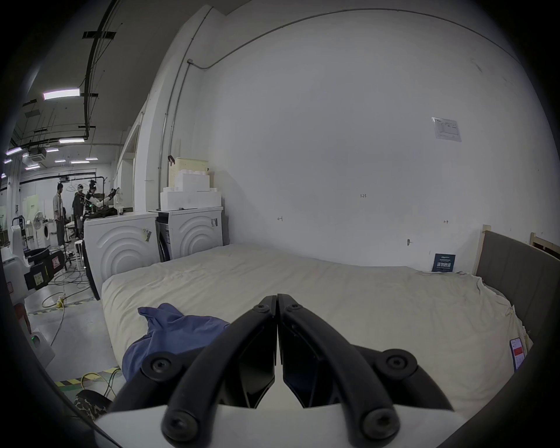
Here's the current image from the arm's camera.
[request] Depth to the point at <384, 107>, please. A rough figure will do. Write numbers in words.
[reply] Eight hundred nineteen millimetres
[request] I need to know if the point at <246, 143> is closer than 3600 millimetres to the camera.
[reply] Yes
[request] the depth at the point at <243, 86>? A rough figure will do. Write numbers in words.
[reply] One thousand four hundred two millimetres
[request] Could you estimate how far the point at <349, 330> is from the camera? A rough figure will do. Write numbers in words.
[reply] Four hundred thirty-eight millimetres
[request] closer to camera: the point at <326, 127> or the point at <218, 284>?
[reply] The point at <218, 284>
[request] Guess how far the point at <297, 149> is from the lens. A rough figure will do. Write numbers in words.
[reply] One thousand two hundred eight millimetres
